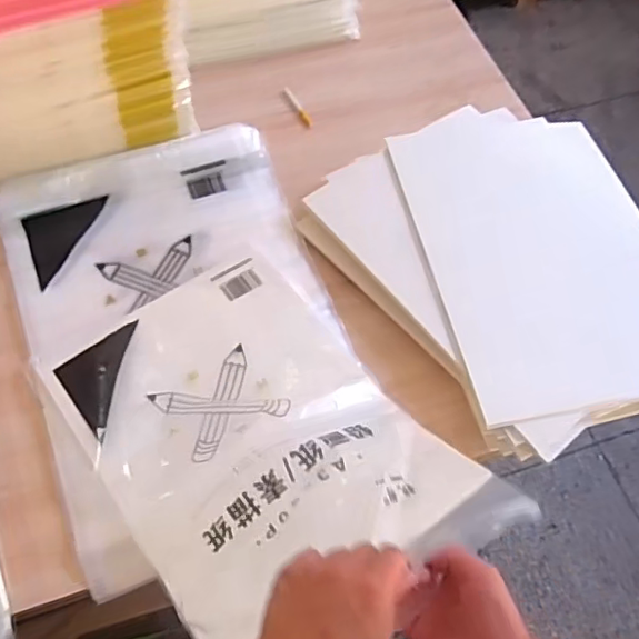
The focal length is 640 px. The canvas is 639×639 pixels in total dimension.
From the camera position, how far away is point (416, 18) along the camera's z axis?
3.426 feet

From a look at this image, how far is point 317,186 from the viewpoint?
0.853 metres

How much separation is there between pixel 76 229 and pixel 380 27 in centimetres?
57.8

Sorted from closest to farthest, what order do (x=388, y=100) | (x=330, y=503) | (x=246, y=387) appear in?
(x=330, y=503)
(x=246, y=387)
(x=388, y=100)

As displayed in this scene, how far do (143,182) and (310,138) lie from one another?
9.52 inches

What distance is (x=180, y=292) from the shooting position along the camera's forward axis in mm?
751

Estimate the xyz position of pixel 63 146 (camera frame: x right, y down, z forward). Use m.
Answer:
(-0.297, -0.201, 0.744)

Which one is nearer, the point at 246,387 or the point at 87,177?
the point at 246,387

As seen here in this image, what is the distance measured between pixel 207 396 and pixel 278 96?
0.480 m

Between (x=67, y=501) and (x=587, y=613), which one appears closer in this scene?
(x=67, y=501)

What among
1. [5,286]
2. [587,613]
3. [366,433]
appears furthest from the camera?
[587,613]

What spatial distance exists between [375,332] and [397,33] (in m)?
0.530

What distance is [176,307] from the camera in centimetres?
73.5

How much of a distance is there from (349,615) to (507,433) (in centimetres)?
33.3

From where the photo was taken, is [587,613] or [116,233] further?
[587,613]

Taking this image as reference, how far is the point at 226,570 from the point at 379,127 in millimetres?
638

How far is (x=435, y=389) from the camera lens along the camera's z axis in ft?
2.408

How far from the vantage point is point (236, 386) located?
69.0 centimetres

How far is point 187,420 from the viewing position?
653mm

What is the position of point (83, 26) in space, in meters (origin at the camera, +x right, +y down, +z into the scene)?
(-0.236, -0.294, 0.646)

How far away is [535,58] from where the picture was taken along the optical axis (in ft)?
6.994

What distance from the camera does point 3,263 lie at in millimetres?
779

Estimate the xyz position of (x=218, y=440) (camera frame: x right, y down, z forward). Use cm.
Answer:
(-10.0, 11.9, 62.6)
